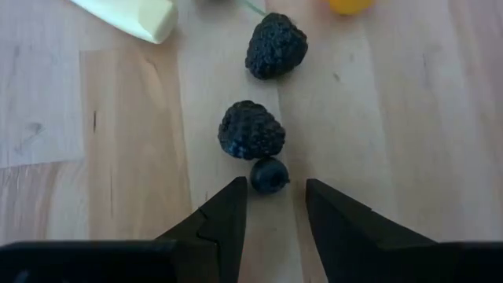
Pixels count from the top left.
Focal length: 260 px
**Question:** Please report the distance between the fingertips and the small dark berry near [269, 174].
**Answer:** 1.1 cm

